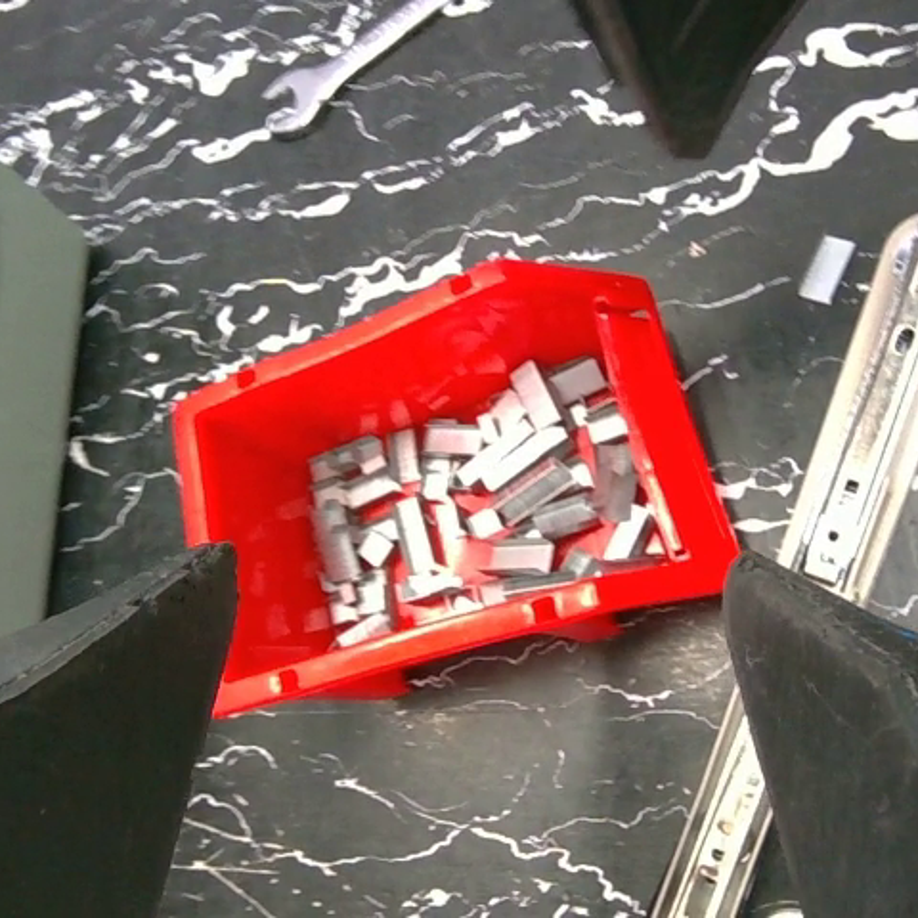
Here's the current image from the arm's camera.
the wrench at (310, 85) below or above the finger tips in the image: above
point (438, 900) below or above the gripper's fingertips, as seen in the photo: below
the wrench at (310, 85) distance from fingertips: 14.6 in
